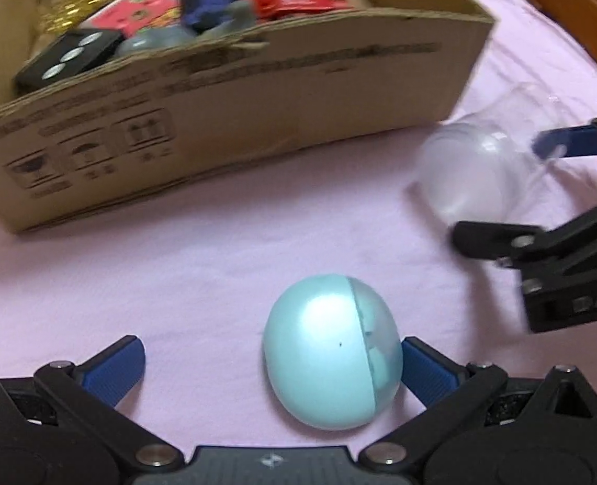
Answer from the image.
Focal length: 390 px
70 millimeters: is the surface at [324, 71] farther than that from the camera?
yes
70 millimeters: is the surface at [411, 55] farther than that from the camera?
yes
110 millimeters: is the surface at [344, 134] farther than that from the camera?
yes
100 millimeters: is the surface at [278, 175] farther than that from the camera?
yes
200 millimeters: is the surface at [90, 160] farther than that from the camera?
no
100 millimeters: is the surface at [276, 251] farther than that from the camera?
yes
